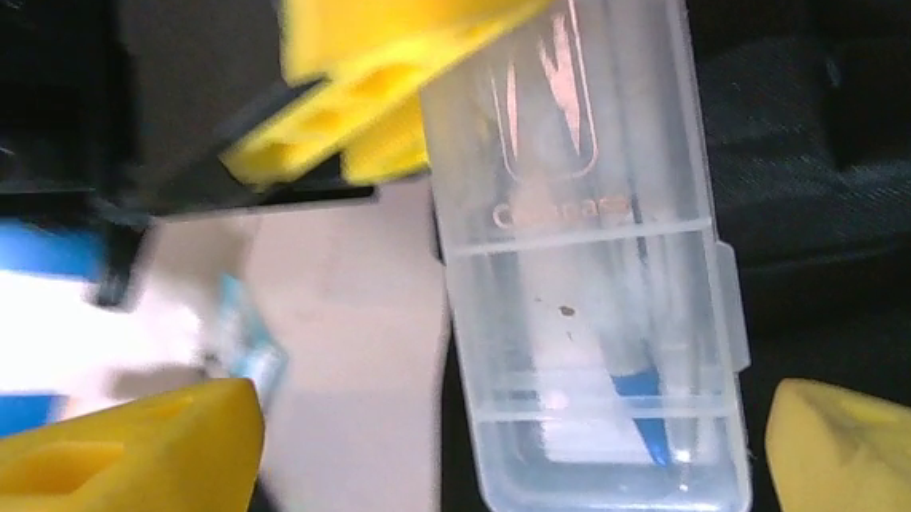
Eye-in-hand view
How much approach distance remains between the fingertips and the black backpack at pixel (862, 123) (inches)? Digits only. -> 3.1
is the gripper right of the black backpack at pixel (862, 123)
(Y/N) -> N
